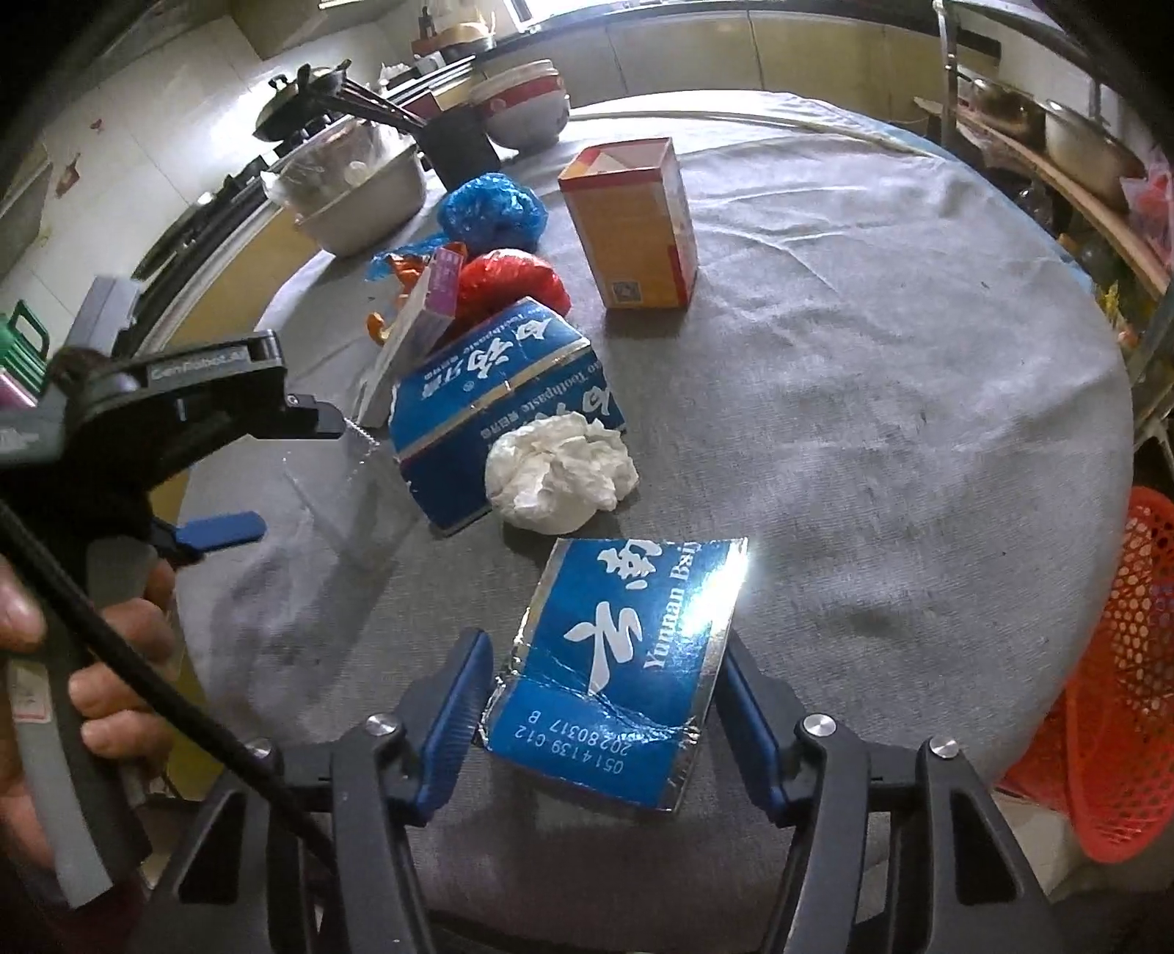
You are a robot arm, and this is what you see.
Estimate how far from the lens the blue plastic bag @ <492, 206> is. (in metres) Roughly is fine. Approximately 0.24 m.
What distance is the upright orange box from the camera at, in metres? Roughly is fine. It's roughly 0.17 m from the lens.
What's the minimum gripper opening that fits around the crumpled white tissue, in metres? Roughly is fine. Something like 0.05 m.
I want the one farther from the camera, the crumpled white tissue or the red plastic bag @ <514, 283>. The red plastic bag.
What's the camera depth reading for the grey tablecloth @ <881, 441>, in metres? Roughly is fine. About 0.15 m.
